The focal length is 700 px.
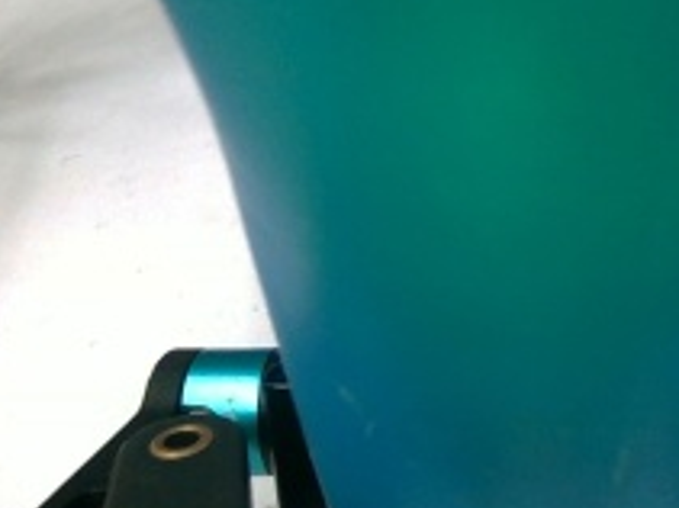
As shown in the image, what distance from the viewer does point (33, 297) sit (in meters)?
0.241

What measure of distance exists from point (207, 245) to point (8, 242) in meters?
0.072

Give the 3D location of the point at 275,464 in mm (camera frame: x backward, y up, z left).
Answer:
(-86, -25, 7)

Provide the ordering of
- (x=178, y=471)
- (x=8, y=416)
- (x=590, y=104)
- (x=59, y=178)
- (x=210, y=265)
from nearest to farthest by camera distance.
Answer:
(x=590, y=104) < (x=178, y=471) < (x=8, y=416) < (x=210, y=265) < (x=59, y=178)

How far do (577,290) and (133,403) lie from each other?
0.584ft

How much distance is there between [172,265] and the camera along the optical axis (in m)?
0.242

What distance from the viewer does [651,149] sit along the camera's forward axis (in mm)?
37

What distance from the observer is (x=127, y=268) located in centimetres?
24.5

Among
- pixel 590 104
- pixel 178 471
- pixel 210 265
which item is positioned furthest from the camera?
pixel 210 265

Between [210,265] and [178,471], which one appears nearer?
[178,471]

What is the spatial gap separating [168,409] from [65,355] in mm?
147

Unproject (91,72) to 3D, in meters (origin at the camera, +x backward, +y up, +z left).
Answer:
(-0.355, 0.085, 0.113)

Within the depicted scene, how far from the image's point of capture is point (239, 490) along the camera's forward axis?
6.5 centimetres

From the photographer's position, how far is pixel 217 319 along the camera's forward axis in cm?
22.1

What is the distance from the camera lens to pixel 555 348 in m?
0.047

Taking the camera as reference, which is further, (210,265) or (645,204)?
(210,265)

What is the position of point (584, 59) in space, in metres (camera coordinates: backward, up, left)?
(-0.036, 0.010, -0.013)

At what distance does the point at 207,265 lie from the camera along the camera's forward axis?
0.786ft

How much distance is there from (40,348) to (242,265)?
6.3 centimetres

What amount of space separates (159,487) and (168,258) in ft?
0.605

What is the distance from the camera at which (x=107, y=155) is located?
0.976ft

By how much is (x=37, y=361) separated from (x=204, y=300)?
0.049 metres
